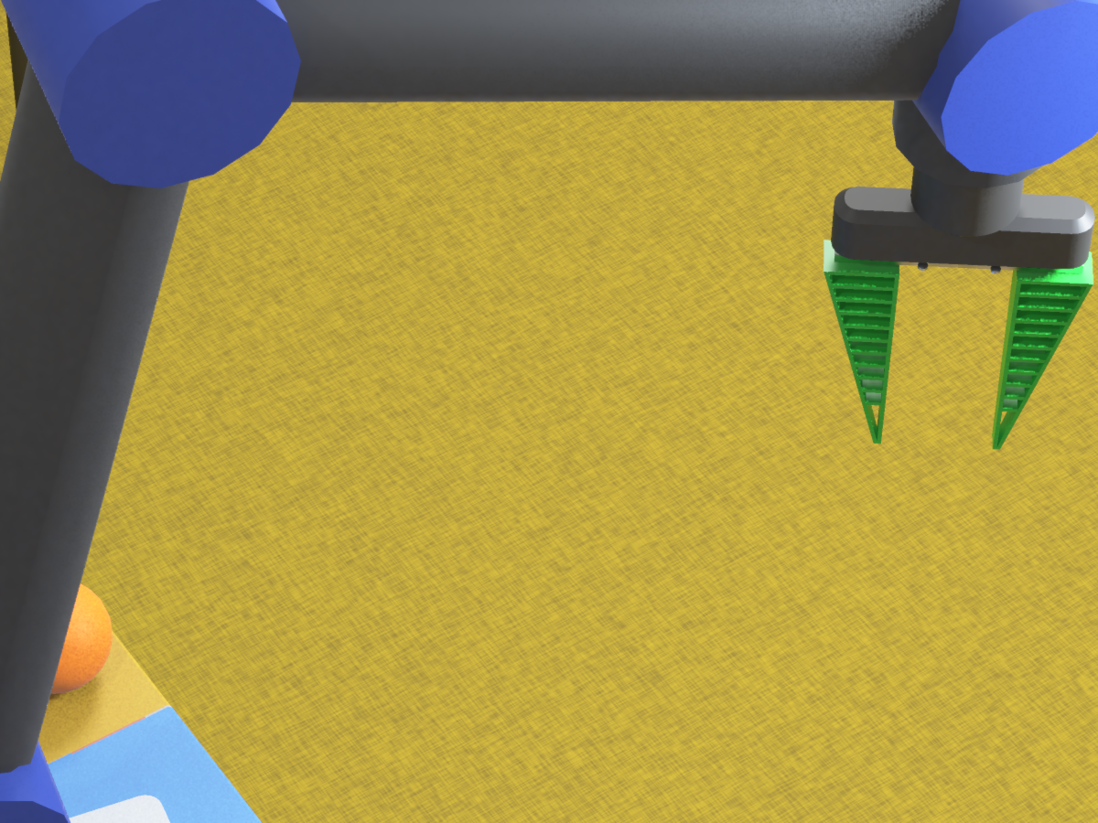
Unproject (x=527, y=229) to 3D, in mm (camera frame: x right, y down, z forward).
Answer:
(-20, -167, 3489)

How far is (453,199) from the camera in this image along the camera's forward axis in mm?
3513

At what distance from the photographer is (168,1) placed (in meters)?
1.41

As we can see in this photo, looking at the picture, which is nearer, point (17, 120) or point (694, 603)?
point (17, 120)

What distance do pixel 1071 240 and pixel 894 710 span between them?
1396mm

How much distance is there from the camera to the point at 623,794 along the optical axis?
9.994 ft

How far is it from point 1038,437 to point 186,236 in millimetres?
796

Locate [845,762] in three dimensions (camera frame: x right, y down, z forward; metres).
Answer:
(0.241, 0.284, 3.075)

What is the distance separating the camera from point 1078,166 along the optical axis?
3.57 m

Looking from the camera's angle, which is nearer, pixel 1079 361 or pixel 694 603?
pixel 694 603

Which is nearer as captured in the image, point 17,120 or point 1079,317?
point 17,120

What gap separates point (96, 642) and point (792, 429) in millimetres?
1389

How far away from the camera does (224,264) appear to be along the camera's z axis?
344.7cm

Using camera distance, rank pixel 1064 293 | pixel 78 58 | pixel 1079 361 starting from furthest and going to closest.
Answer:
pixel 1079 361
pixel 1064 293
pixel 78 58

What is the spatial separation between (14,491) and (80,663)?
1.407 ft

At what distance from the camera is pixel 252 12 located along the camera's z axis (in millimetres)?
1432

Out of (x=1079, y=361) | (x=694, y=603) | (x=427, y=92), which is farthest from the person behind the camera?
(x=1079, y=361)

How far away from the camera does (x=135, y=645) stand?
10.297ft

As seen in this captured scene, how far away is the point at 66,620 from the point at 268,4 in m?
0.36

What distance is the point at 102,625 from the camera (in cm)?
202.2

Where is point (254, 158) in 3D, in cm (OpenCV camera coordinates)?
(-27.5, -23.6, 354.4)

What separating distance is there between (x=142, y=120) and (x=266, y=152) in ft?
6.92

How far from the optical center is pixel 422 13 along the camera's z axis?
1.50m
